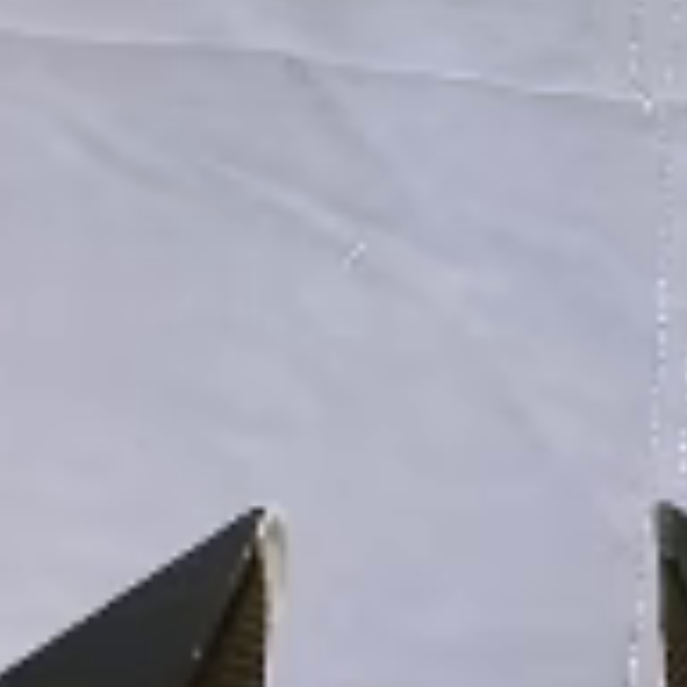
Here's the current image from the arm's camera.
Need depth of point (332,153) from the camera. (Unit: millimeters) Somewhere near 363 mm.
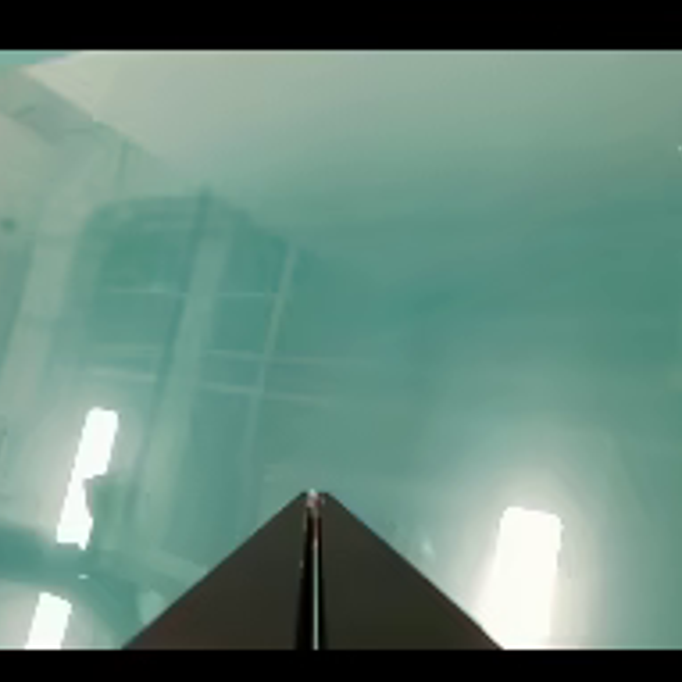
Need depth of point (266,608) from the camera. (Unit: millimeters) Somewhere near 112 mm.
